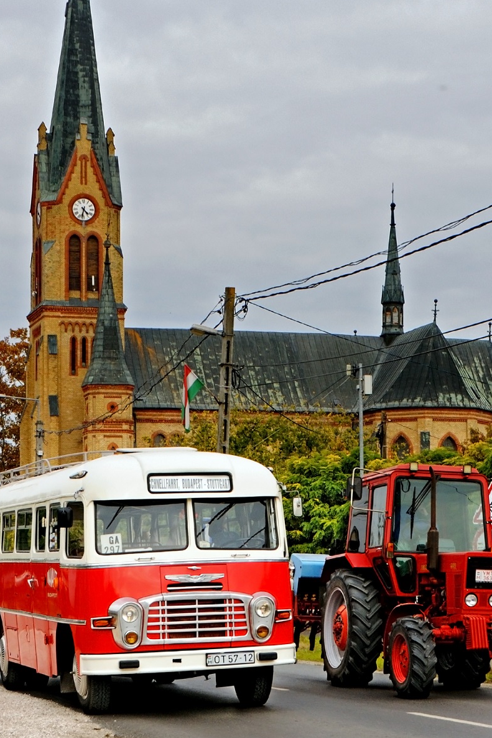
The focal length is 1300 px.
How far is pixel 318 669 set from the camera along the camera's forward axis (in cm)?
2159

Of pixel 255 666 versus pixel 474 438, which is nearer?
pixel 255 666

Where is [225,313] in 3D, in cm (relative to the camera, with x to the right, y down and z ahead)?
(-46, -124, 2929)

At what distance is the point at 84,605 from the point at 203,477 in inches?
73.6

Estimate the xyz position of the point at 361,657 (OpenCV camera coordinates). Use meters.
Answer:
(1.40, 3.51, 15.86)

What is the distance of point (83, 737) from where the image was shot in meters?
11.9

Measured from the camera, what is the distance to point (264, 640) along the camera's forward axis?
13850 mm

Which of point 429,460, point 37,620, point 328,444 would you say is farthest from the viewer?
point 328,444

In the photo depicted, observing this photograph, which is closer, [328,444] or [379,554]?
[379,554]

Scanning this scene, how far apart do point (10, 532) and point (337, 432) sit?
53.8 metres

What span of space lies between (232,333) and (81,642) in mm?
14847

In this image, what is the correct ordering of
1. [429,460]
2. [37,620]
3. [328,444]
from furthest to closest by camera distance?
[328,444] → [429,460] → [37,620]

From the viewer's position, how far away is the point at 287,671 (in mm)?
20827

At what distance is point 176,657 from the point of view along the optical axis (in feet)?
43.8

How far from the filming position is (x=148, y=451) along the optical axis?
1491 centimetres

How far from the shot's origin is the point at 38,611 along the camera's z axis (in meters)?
15.7

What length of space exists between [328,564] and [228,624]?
4.22 m

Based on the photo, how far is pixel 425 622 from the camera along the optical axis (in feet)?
47.8

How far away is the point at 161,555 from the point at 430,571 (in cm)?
367

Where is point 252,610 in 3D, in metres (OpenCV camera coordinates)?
(0.07, 2.57, 13.84)

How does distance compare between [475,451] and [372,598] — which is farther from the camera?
[475,451]

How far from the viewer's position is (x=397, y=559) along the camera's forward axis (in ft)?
51.8

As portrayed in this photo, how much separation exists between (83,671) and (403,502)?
4.63 m
